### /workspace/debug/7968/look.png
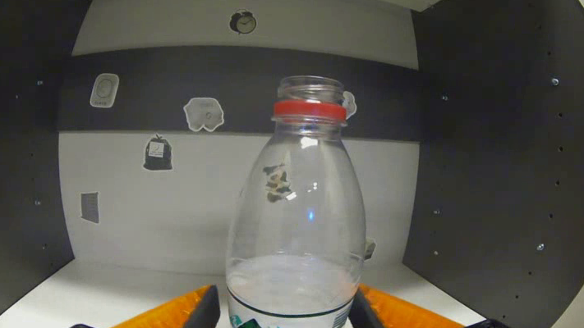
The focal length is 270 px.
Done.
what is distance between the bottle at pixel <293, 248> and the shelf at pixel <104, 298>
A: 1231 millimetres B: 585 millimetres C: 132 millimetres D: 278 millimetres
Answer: D
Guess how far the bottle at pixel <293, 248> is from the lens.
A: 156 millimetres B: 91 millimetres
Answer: B
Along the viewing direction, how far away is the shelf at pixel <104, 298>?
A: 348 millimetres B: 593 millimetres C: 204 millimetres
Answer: C
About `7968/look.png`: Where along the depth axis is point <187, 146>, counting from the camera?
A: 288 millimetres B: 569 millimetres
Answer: A
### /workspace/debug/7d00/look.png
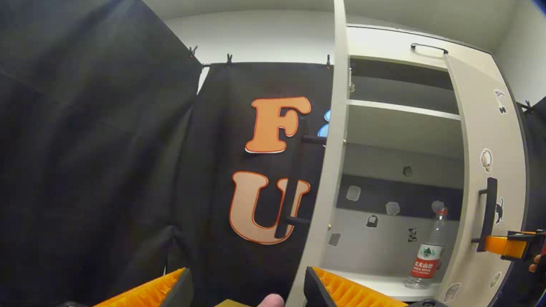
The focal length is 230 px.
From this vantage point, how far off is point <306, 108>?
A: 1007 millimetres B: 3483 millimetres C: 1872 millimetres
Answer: A
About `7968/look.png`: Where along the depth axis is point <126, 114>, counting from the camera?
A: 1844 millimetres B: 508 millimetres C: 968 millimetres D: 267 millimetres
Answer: D
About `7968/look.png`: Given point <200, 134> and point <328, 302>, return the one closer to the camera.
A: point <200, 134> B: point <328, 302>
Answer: B
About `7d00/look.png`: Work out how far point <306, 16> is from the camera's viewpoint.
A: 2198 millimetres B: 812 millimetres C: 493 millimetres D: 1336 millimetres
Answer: D
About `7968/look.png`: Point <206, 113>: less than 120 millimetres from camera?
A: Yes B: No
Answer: B
